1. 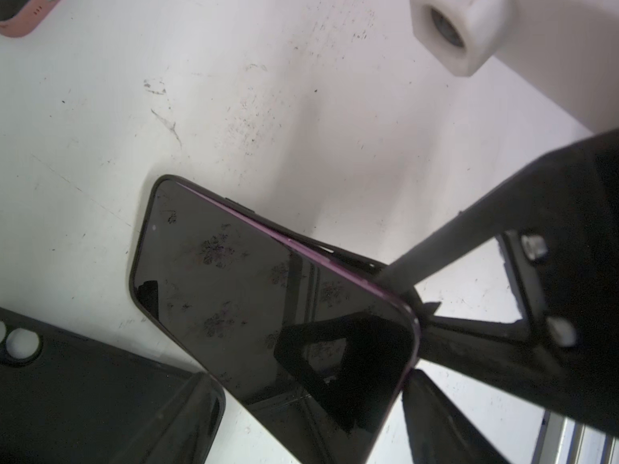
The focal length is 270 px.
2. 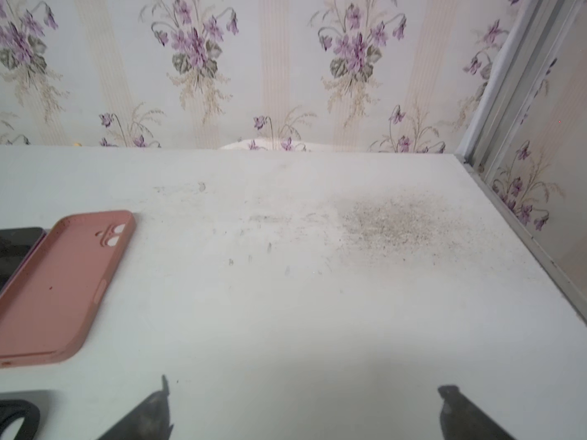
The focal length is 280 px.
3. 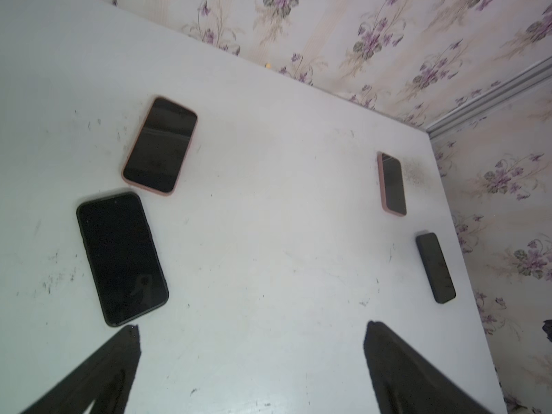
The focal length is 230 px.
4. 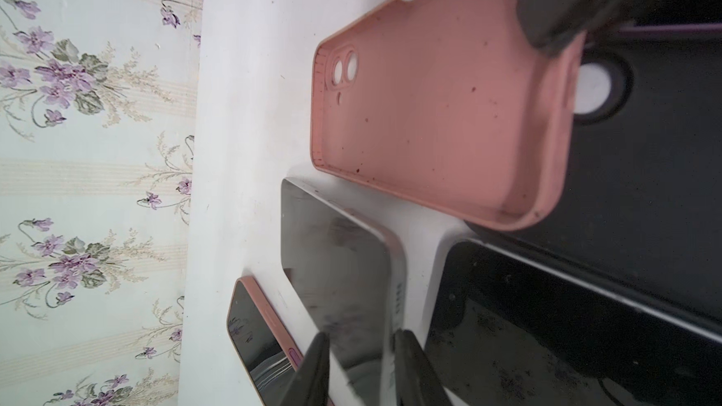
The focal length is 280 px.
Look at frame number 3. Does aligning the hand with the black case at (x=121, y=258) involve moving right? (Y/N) N
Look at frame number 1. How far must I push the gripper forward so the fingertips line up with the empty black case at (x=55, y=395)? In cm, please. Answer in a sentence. Along the gripper's pointing direction, the empty black case at (x=55, y=395) lies ahead of the fingertips by 3.2 cm.
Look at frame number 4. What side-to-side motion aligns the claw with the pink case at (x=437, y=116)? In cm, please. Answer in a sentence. Seen from the wrist camera, the pink case at (x=437, y=116) is offset from the fingertips by 2.7 cm to the right.
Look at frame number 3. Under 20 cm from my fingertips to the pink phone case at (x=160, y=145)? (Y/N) N
